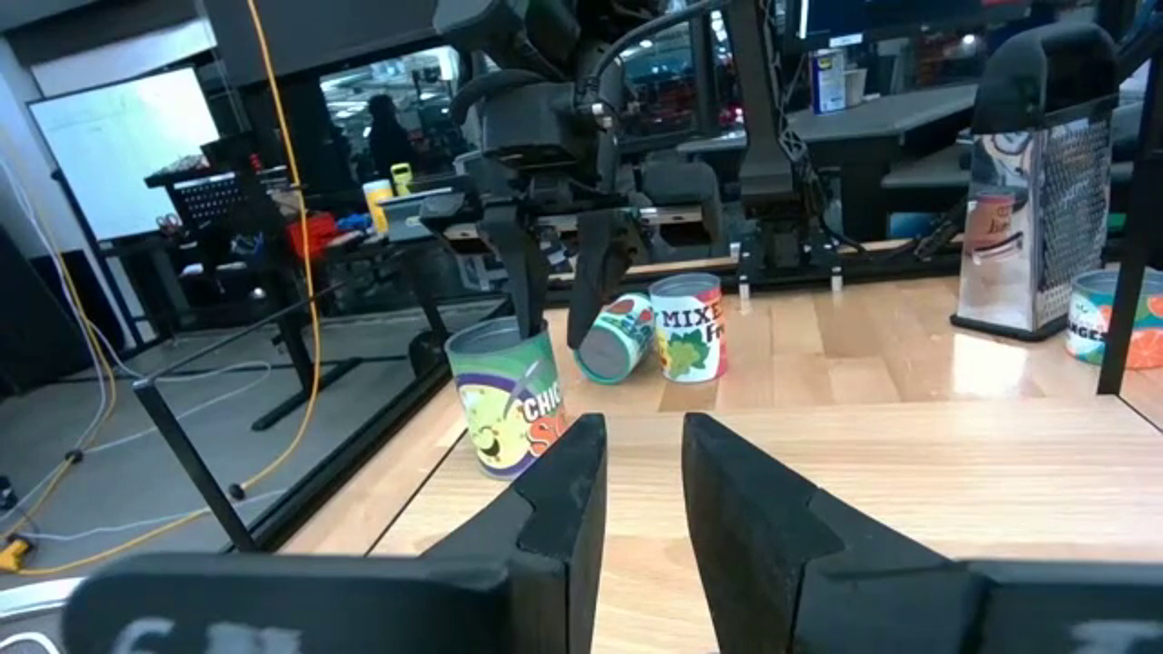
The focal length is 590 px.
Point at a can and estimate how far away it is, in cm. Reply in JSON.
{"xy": [502, 364], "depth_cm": 33.1}
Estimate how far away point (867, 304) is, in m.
0.64
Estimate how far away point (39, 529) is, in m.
2.27
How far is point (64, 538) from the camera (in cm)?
218.0
